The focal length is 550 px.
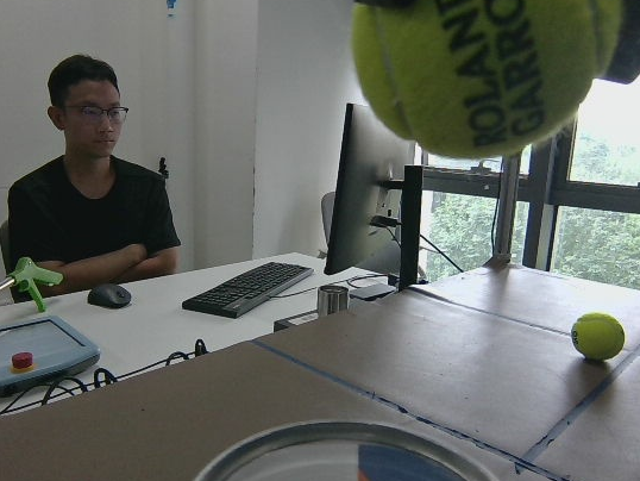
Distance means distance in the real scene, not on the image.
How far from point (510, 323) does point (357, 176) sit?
1.268 ft

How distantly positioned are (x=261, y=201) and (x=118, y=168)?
37.32 inches

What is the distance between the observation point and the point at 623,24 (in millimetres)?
155

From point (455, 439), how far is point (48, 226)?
130.3 cm

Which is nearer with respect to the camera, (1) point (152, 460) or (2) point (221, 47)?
(1) point (152, 460)

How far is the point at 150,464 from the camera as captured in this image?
49.0 centimetres

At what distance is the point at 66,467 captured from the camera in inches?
18.85

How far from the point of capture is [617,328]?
0.77 m

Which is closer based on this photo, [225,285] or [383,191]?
[383,191]

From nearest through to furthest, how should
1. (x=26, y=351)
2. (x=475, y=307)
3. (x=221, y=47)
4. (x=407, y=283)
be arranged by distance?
(x=26, y=351) < (x=475, y=307) < (x=407, y=283) < (x=221, y=47)

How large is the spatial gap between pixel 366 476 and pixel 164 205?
4.461 feet

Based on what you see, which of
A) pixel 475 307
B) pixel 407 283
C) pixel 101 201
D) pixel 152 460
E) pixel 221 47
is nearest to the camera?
pixel 152 460

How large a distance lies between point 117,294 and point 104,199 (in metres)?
0.47

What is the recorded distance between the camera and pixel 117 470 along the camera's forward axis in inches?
18.80

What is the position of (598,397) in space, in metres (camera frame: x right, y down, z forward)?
(0.337, 0.189, 0.676)

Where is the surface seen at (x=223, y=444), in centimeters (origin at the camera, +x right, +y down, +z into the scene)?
(-9.4, 19.7, 52.8)

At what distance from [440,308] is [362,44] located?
885mm

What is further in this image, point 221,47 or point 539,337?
point 221,47

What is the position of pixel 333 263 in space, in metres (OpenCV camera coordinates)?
(0.026, 0.044, 1.055)

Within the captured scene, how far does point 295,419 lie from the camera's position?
0.58m

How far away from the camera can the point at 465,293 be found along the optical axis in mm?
1100

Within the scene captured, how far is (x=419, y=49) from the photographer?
13.8 centimetres

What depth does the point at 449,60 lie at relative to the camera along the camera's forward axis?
0.14 m
